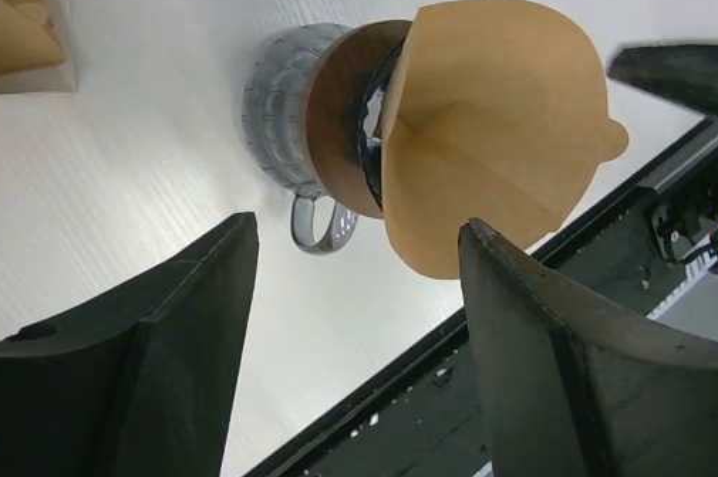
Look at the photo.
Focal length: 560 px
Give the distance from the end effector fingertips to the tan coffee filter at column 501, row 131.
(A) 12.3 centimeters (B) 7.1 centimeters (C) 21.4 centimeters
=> A
